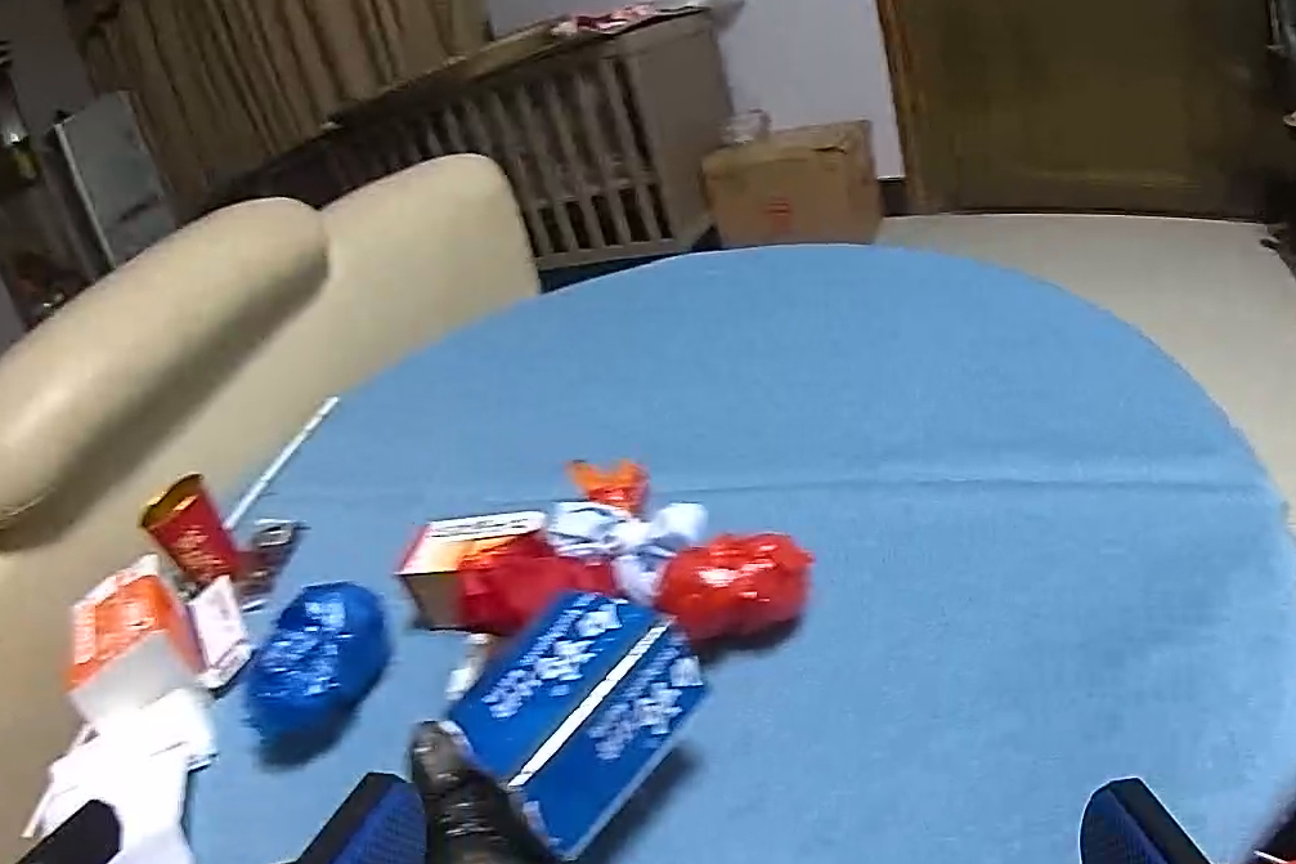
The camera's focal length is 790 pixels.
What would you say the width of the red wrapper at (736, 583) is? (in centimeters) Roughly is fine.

5 cm

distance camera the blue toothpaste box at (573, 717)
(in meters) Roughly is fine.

0.27 m

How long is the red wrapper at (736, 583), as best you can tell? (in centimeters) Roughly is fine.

7 cm

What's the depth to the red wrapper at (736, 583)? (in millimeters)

363 mm

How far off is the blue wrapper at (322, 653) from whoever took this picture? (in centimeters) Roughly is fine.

38 cm

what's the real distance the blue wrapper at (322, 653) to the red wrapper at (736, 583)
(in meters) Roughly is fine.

0.23 m

